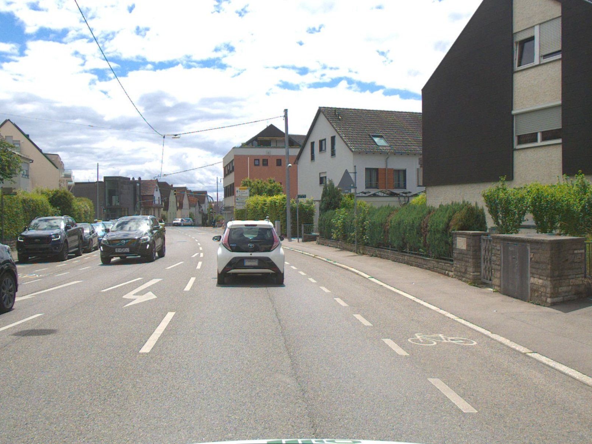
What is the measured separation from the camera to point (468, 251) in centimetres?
1427

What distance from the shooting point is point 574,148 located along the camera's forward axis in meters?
20.2

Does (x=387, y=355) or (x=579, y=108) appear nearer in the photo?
(x=387, y=355)

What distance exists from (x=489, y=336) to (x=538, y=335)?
0.62 m

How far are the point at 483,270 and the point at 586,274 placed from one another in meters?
3.10

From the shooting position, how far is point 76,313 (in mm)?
9754

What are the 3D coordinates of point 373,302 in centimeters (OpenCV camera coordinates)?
(147, 145, 1136)

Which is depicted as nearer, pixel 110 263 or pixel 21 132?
pixel 110 263

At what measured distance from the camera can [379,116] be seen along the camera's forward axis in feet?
181

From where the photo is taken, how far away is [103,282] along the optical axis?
14.8m

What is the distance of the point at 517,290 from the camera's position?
1173 centimetres

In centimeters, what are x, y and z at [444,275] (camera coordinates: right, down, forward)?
(387, 132, 1569)

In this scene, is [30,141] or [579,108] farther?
[30,141]

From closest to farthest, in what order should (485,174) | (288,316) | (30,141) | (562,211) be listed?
(288,316), (562,211), (485,174), (30,141)

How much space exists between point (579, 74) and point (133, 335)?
17.8m

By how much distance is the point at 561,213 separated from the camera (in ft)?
51.3

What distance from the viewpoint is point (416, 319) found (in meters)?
9.57

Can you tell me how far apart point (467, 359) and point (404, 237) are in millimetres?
12928

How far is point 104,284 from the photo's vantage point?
46.7ft

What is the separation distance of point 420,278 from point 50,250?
15.7 metres

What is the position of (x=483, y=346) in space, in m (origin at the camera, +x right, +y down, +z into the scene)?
(2.34, 1.49, 7.52)

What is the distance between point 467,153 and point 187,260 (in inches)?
480

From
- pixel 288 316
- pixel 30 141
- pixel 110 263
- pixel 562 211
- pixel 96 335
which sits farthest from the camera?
pixel 30 141
